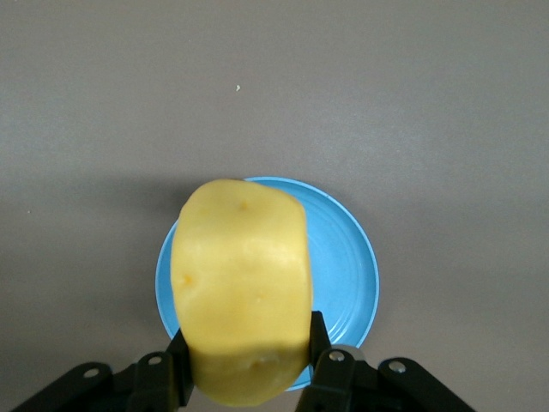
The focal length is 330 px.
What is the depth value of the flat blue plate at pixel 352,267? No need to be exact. about 29 cm
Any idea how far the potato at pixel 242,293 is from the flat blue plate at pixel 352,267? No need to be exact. about 19 cm
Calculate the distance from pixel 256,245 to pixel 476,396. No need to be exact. about 33 cm
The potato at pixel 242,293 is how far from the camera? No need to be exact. about 12 cm
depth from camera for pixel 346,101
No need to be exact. about 29 cm
